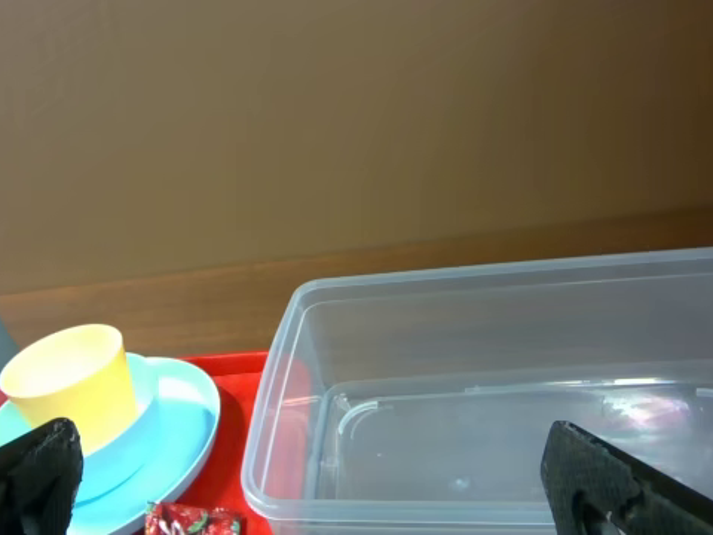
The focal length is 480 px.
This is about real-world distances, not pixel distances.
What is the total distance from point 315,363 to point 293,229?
29.5 centimetres

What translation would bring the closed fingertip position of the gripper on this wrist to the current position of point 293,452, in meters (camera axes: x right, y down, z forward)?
(-0.026, 0.066, 0.166)

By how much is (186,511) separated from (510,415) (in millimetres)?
218

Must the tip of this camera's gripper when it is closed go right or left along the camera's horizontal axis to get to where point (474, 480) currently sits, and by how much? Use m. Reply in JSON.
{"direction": "right", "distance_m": 0.080}

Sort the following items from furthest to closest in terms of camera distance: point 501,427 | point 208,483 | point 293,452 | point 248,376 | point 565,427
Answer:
1. point 248,376
2. point 501,427
3. point 208,483
4. point 293,452
5. point 565,427

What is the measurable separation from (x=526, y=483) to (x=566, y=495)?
228mm

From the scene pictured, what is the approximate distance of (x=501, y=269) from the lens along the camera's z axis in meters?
0.321

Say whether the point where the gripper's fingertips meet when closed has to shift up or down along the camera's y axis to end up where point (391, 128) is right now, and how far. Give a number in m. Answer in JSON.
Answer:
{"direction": "up", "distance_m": 0.194}

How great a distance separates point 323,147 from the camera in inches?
22.22

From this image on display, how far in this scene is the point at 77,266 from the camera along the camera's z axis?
621 mm

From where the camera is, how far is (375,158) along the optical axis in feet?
1.878

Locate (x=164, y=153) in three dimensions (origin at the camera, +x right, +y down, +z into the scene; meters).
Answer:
(-0.231, -0.137, 0.558)

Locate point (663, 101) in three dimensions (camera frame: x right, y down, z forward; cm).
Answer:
(33.4, -18.2, 55.7)

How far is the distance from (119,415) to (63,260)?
410mm

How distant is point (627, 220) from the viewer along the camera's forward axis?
24.21 inches

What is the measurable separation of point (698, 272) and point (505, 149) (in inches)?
11.90

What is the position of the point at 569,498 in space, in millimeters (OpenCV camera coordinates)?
(38, 41, 89)

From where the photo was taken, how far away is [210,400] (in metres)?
0.361

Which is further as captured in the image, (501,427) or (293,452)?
(501,427)

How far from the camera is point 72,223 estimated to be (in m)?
0.593

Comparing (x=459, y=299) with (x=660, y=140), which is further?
(x=660, y=140)

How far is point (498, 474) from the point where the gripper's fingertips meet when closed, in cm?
24.4

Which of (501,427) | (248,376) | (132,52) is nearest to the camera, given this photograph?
(501,427)

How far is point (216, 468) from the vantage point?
1.057 feet

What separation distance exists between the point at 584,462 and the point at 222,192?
0.553 m

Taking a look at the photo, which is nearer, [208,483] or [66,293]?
[208,483]

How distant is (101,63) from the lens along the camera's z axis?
0.511 meters
